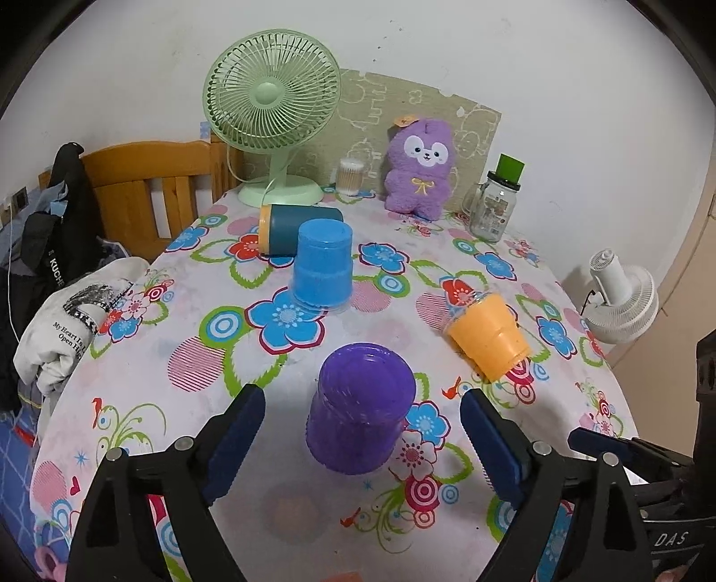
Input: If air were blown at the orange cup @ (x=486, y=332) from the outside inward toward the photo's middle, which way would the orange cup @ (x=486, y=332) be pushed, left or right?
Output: left
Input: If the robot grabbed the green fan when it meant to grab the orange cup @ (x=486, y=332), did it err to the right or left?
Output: left
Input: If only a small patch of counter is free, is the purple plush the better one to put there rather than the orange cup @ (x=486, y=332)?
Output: no
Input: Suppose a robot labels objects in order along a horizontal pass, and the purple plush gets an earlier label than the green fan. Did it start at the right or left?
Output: right
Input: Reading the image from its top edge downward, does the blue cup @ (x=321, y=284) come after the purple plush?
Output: yes
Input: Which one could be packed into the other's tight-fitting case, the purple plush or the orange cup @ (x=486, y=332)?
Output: the orange cup
